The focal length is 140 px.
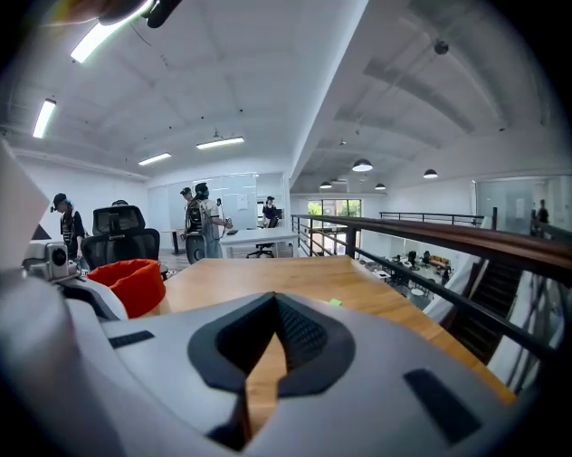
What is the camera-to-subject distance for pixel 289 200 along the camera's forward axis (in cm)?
414.5

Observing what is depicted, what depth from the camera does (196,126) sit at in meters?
2.71

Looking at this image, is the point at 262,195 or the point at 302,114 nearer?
the point at 302,114

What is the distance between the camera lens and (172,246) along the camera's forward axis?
3.78 m

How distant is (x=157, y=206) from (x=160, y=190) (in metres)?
0.58

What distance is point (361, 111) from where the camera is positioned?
2.36m

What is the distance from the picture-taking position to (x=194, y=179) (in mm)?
3755

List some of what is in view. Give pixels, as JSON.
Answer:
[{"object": "red container", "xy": [130, 282]}, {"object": "green block", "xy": [335, 301]}]

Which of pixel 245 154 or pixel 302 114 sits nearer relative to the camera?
pixel 302 114

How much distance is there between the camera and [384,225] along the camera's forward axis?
0.63m

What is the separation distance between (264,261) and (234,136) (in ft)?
14.00

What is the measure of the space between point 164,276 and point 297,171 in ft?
11.27

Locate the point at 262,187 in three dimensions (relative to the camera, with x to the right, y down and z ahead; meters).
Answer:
(-0.823, -1.414, 4.566)

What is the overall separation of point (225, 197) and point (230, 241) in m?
3.00

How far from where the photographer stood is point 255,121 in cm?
303.8

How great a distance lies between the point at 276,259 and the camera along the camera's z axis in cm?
84.7

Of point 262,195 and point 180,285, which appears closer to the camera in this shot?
point 180,285

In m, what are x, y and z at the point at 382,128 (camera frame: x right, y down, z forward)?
(2.629, -2.679, 2.781)
